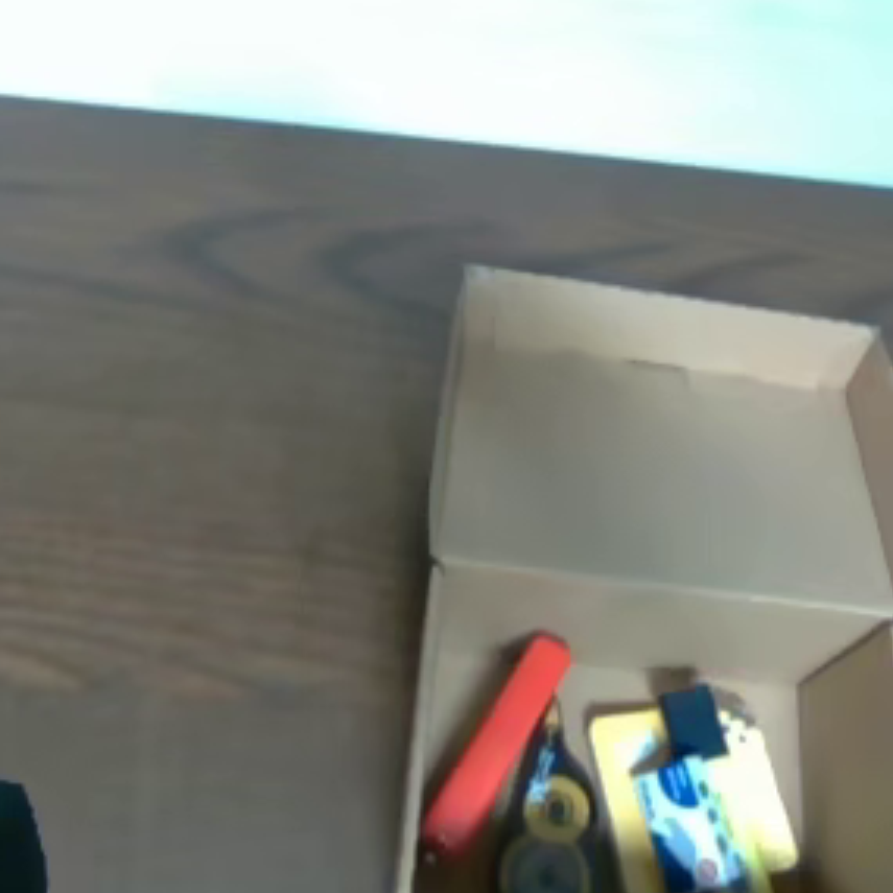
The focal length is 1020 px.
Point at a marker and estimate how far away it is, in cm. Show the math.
Position in the image: (496, 744)
Opposite edges: (434, 851), (560, 641)
Size in the image = sqrt((560 - 434)^2 + (851 - 641)^2) = 245 px
Physical size: about 10.3 cm
Distance = focal length * physical size / size in the image = 1020 * 10.3 / 245 = 42.9 cm
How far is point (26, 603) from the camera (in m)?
0.469
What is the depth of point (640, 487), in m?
0.438
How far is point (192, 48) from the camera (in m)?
0.576
